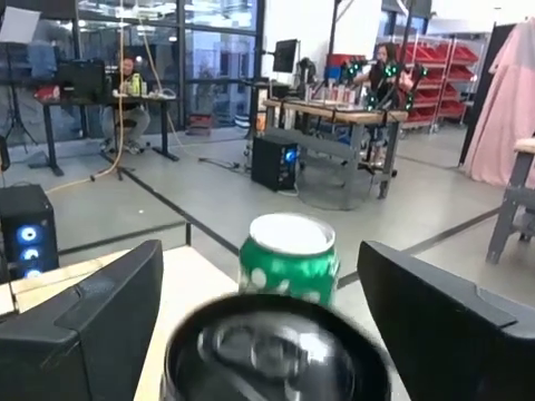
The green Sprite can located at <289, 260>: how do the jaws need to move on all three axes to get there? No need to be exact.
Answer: 0.02 metres right, 0.05 metres down, 0.09 metres forward.
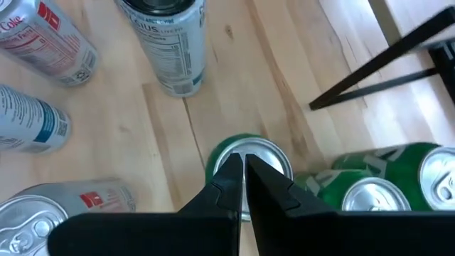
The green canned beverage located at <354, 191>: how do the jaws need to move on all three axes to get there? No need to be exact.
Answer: 0.08 metres right, 0.04 metres down, 0.04 metres forward.
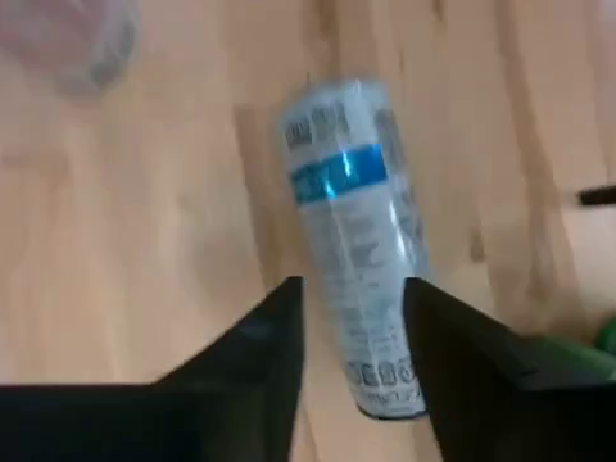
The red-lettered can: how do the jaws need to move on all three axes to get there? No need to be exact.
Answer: 0.11 metres left, 0.07 metres up, 0.09 metres forward.
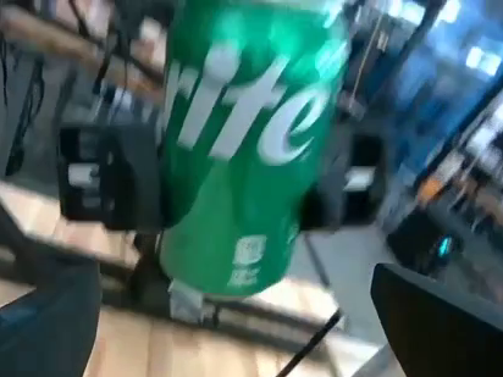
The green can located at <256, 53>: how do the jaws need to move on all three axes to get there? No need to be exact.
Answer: 0.00 metres right, 0.06 metres up, 0.03 metres forward.
